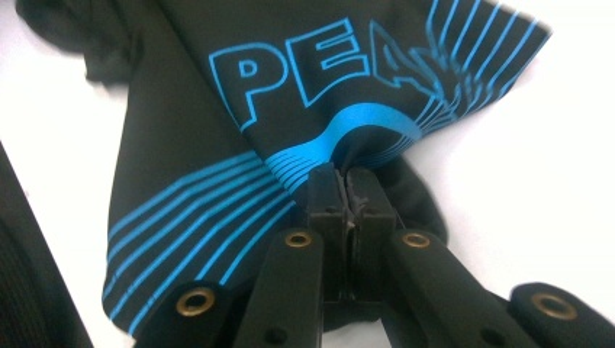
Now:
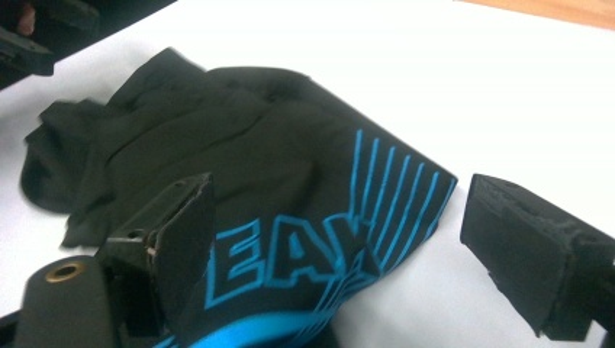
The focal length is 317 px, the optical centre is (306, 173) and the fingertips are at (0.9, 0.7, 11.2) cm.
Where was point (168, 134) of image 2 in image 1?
out of view
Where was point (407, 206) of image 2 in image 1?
[486, 60]
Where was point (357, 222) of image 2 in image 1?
[444, 61]
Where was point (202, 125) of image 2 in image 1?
out of view
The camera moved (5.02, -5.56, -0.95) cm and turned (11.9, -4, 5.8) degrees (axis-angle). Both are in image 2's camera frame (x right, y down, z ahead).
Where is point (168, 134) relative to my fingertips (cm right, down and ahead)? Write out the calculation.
Same point in image 1: out of view, so can't triangulate
Depth ≈ 25.4 cm
Right of the camera = (x - centre x) × depth / focal length = (168 - 306) × 25.4 / 317 = -11.1 cm
Down from the camera = (y - centre y) × depth / focal length = (134 - 173) × 25.4 / 317 = -3.1 cm
From the fingertips = (right, down, depth) - fingertips = (-11.1, -3.1, 25.4) - (0.9, 0.7, 11.2) = (-12.0, -3.8, 14.2) cm
If I closed now, would that point be between the fingertips? no
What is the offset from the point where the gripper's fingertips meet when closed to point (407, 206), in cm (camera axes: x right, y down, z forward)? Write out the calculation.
Same point in image 1: (486, 60)
Lens distortion: small
Corrected for the turn = (486, 60) rotated by (-11.9, 4, -5.8) degrees = (496, 109)
Parallax in y = 109 - 206 = -97 px
Pixels from centre = 109 - 173 = -64 px
Depth = (focal length × move down - pixels from centre × move ahead) / parallax = (317 × (-5.56) - (-64) × (-0.95)) / (-97) = (-1762.52 - 60.8) / (-97) = -1823.32 / (-97) = 18.8 cm
Right of the camera = (x - centre x) × depth / focal length = (407 - 306) × 18.8 / 317 = 6.0 cm
Down from the camera = (y - centre y) × depth / focal length = (206 - 173) × 18.8 / 317 = 2.0 cm
From the fingertips = (right, down, depth) - fingertips = (6.0, 2.0, 18.8) - (0.9, 0.7, 11.2) = (5.1, 1.3, 7.6) cm
If I closed now, would that point be between the fingertips? no
